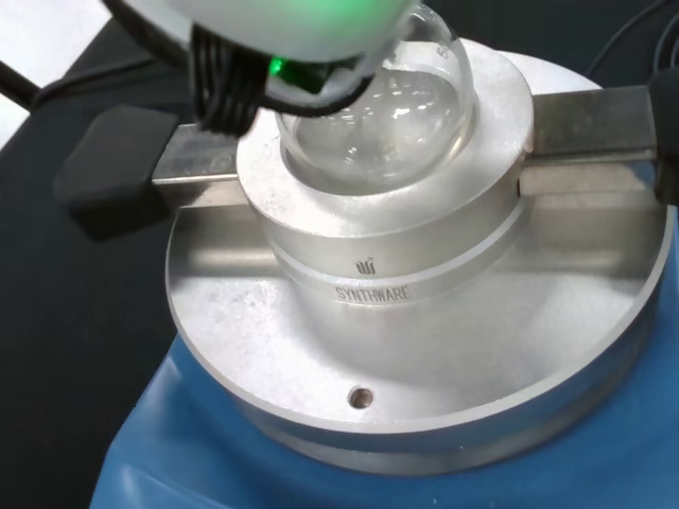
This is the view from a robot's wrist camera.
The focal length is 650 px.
### Along the viewing direction, how far away is the surface at (214,291)? Answer in millimeters. Reply in plain English.
184 millimeters, roughly.

### Under 200 millimeters from the camera, the surface at (453,397)? True or false?
true

### Depth estimate for the surface at (592,400), please. Answer in millimeters. Reply in plain English.
Roughly 162 millimeters.

### Work out how far the surface at (18,80) is from the camera's viewpoint. Answer in millimeters. Reply in plain English.
Estimated at 483 millimeters.

